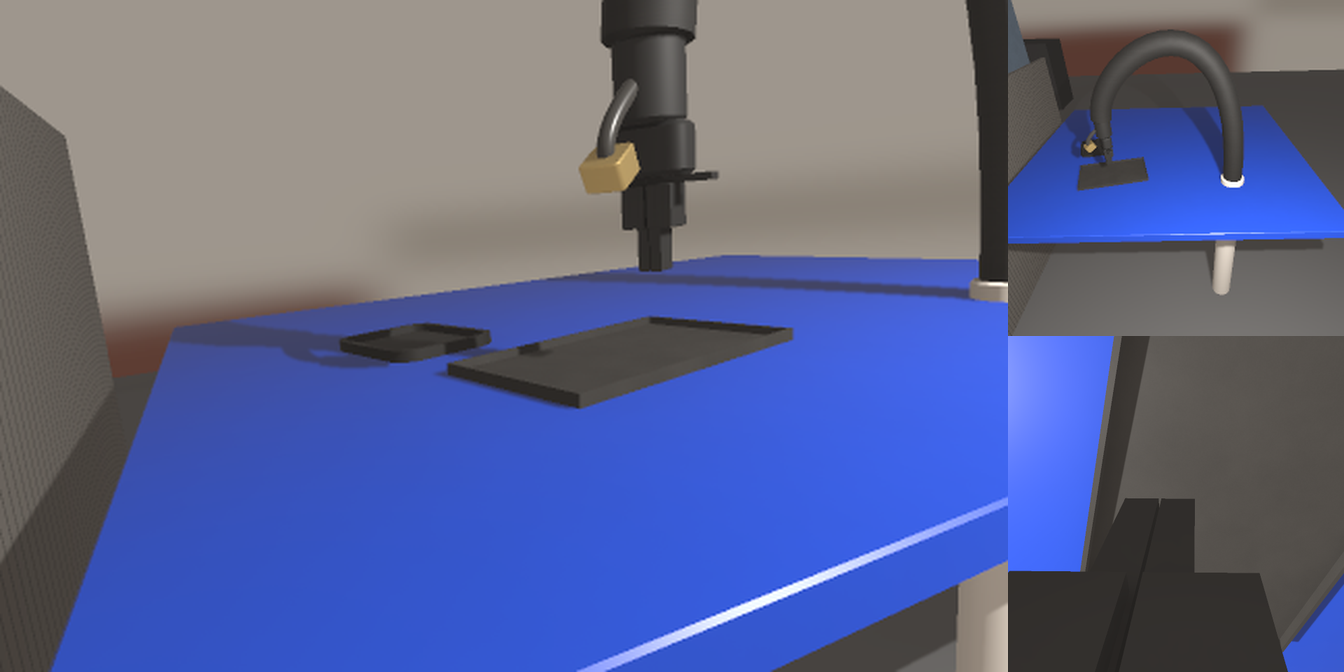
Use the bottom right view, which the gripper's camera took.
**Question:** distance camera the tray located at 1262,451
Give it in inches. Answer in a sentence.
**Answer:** The range from the camera to the tray located at 1262,451 is 6.0 in.

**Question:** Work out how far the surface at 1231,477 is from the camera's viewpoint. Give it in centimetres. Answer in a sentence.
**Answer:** The range from the camera to the surface at 1231,477 is 16.1 cm.

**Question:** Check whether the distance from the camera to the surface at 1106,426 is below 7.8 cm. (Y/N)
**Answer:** N

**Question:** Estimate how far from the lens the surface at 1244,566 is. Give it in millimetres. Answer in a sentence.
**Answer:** The camera sees the surface at 1244,566 at a depth of 194 mm.

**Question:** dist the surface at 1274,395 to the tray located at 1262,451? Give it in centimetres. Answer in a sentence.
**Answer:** From the surface at 1274,395 to the tray located at 1262,451 it is 3.0 cm.

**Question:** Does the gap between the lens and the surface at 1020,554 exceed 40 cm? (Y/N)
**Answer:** N

